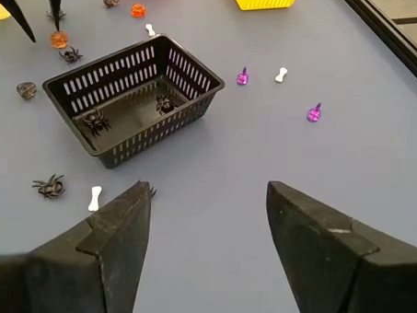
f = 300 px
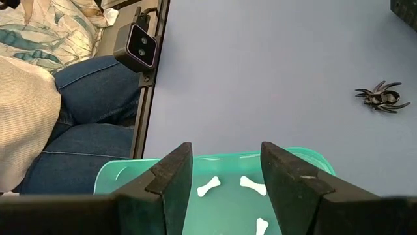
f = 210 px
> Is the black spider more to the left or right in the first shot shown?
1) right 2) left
2
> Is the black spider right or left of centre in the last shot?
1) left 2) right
2
